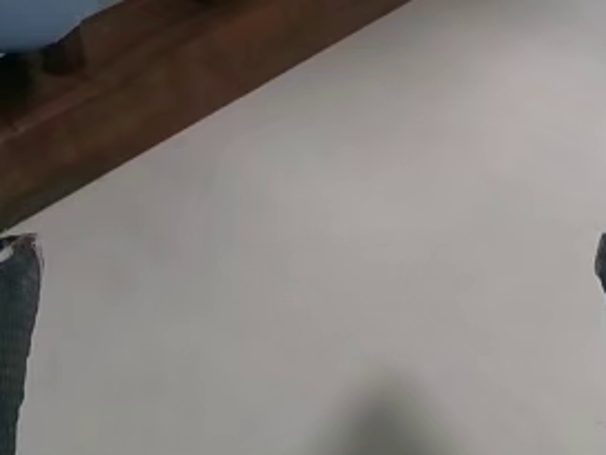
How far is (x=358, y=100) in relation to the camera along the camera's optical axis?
0.613ft

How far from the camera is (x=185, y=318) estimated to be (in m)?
0.14

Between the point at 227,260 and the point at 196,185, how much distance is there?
0.02 meters

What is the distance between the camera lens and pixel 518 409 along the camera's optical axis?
0.13 m

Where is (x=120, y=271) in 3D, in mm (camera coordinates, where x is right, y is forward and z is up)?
(-31, 148, -8)

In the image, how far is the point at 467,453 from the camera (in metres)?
0.12

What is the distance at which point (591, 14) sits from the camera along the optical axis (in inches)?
8.44

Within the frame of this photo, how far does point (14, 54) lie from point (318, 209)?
2.57 inches

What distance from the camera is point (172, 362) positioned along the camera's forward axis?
0.437ft

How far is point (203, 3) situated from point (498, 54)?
0.224 feet

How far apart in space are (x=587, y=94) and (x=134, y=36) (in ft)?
0.31

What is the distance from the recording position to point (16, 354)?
94 millimetres

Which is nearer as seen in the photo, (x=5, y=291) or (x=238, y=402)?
(x=5, y=291)

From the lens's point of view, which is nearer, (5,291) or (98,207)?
(5,291)

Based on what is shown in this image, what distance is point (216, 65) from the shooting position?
7.01 inches

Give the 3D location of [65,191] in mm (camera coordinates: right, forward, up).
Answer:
(-44, 162, 7)

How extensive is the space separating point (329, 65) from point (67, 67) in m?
0.06

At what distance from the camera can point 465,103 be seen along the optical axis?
187mm

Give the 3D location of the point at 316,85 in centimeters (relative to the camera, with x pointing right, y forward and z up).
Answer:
(0.3, 19.1, 3.1)

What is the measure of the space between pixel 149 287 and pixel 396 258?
1.65 inches
